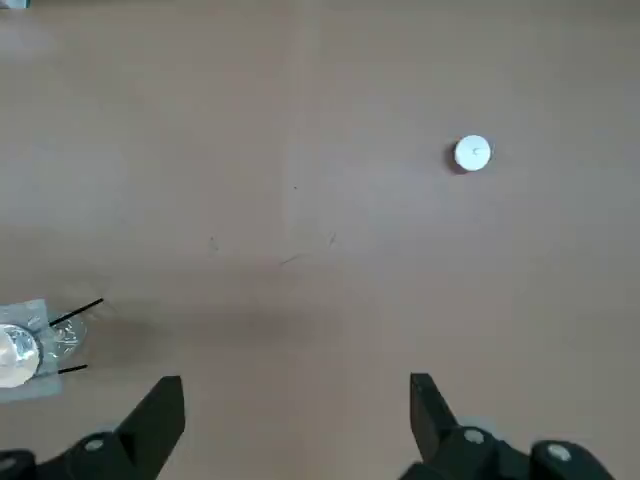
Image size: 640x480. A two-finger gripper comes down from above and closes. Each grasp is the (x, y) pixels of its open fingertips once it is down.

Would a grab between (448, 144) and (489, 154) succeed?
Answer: Yes

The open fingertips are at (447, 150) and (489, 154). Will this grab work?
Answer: Yes

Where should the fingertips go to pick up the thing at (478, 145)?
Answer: [[458, 134], [477, 176]]

